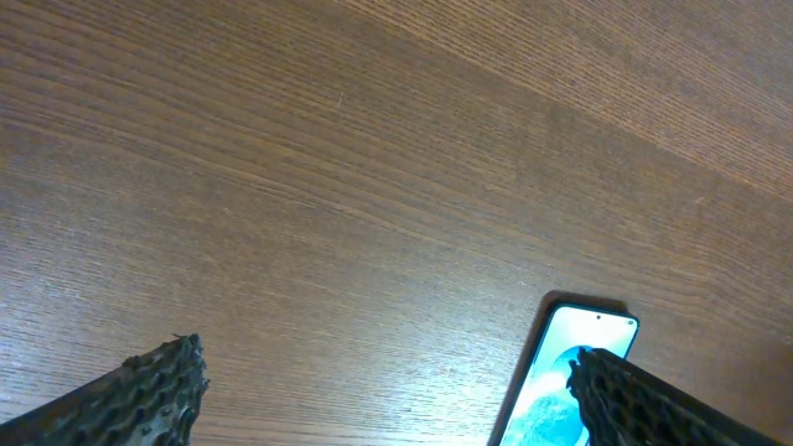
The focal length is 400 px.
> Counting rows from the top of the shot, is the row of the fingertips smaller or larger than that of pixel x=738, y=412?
smaller
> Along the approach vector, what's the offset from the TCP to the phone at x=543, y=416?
approximately 135 millimeters
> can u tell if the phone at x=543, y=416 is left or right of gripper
right
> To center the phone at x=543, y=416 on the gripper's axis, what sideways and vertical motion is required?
110 millimeters to the right / 189 millimeters down
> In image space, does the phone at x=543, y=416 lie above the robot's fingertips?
no
